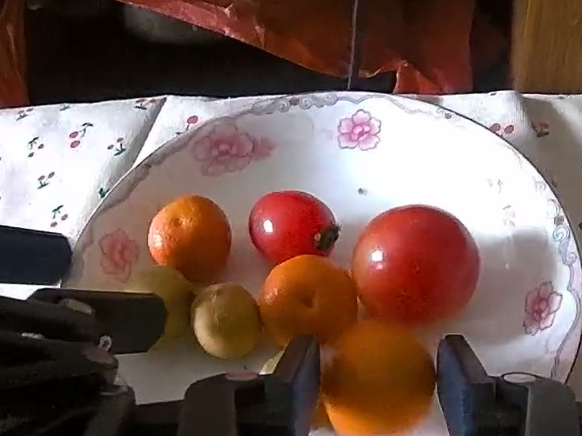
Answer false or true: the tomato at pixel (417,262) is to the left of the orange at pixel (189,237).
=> false
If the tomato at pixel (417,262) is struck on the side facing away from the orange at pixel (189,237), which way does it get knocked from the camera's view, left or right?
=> left
